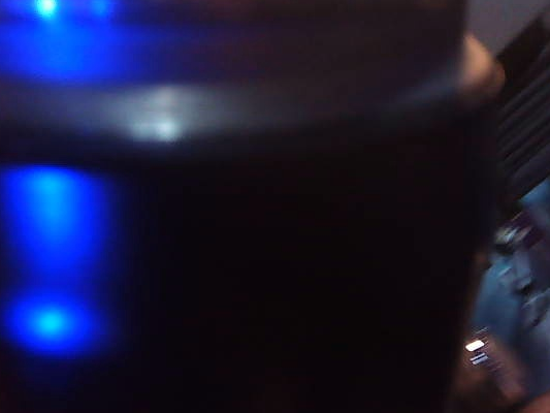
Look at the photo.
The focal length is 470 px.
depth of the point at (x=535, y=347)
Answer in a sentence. Measured from the camera, the point at (x=535, y=347) is 39.0 cm away.
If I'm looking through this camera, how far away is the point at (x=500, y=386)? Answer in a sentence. Looking through the camera, the point at (x=500, y=386) is about 32.4 cm away.
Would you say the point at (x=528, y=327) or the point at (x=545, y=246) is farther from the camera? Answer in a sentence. Between the point at (x=528, y=327) and the point at (x=545, y=246), the one lying at greater depth is the point at (x=545, y=246).
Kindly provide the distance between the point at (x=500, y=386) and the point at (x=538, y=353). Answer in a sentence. The direct distance between the point at (x=500, y=386) and the point at (x=538, y=353) works out to 8.8 cm.
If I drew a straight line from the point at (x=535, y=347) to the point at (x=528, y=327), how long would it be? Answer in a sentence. distance from the point at (x=535, y=347) to the point at (x=528, y=327) is roughly 1.6 cm
